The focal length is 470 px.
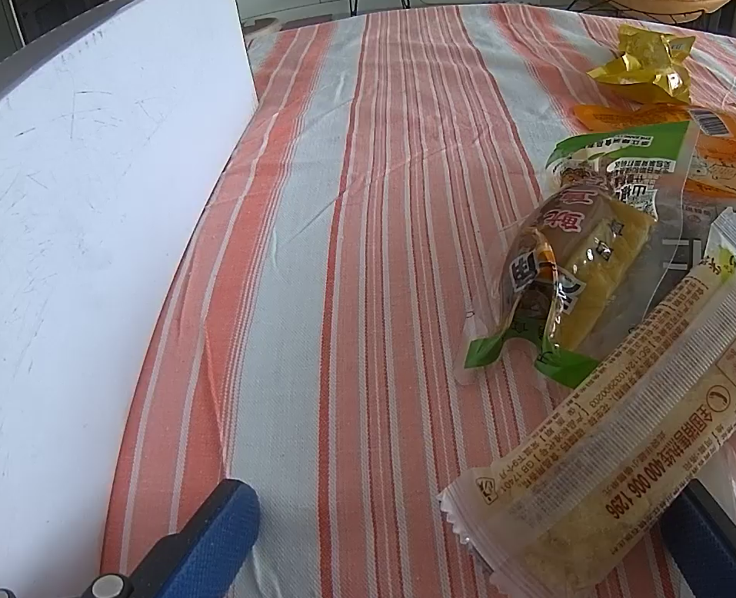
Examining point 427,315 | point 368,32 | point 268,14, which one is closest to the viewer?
point 427,315

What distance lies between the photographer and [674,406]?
0.082m

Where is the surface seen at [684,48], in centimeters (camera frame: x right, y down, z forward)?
(22.5, -20.1, 26.3)

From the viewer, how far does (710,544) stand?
65 millimetres

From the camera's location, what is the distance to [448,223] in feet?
0.559

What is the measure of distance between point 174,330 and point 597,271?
137mm

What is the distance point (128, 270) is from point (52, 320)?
42 mm

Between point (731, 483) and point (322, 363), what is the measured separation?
0.120 meters

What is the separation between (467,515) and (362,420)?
3.9 cm

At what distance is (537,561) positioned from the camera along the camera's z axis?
86mm

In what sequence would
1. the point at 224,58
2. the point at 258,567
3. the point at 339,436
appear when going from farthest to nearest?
the point at 224,58 → the point at 339,436 → the point at 258,567

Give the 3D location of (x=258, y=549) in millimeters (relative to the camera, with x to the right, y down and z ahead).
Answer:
(-29, 60, 104)

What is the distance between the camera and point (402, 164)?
20.1cm

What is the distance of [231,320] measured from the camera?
15.6cm

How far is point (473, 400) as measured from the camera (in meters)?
0.121

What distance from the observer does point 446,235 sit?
166mm

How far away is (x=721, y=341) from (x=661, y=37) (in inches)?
11.73

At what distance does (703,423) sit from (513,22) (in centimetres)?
37.1

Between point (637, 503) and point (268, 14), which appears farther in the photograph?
point (268, 14)

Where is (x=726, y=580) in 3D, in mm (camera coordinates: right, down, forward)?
(63, 51, 56)

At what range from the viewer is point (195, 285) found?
17.1 centimetres

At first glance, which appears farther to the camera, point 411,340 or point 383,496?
point 411,340

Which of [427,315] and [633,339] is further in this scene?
[427,315]
